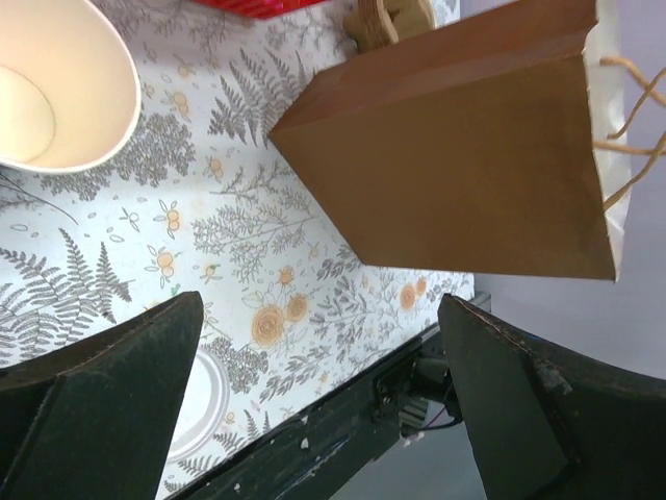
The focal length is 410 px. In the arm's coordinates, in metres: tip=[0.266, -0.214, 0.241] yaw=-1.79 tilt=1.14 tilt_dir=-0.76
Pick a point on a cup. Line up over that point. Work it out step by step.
Cup: pixel (70, 91)
Spot straight below the gripper: (98, 281)
Error right in the image ≈ -0.035 m
Error up in the image ≈ 0.115 m
Image right, in the arm's axes = (cos(yaw), sin(yaw)) = (cos(-1.79), sin(-1.79)) = (-0.217, -0.976)
Image up, in the arm's axes = (-sin(yaw), cos(yaw)) = (0.976, -0.217)
Move = error right · image right + error up · image up = -0.035 · (-0.217, -0.976) + 0.115 · (0.976, -0.217) = (0.120, 0.009) m
Target = tip + move = (0.266, -0.214) + (0.120, 0.009) = (0.386, -0.205) m
Length of the move = √(0.120² + 0.009²) = 0.120 m
Lined up already (within 0.02 m)? 0.120 ≥ 0.02, so no
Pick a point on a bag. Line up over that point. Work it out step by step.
Bag: pixel (463, 146)
Spot straight below the gripper: (98, 281)
Error right in the image ≈ 0.180 m
Error up in the image ≈ 0.101 m
Image right, in the arm's axes = (cos(yaw), sin(yaw)) = (cos(-1.79), sin(-1.79)) = (-0.217, -0.976)
Image up, in the arm's axes = (-sin(yaw), cos(yaw)) = (0.976, -0.217)
Move = error right · image right + error up · image up = 0.180 · (-0.217, -0.976) + 0.101 · (0.976, -0.217) = (0.060, -0.198) m
Target = tip + move = (0.266, -0.214) + (0.060, -0.198) = (0.326, -0.412) m
Length of the move = √(0.060² + (-0.198)²) = 0.207 m
Lined up already (within 0.02 m)? 0.207 ≥ 0.02, so no
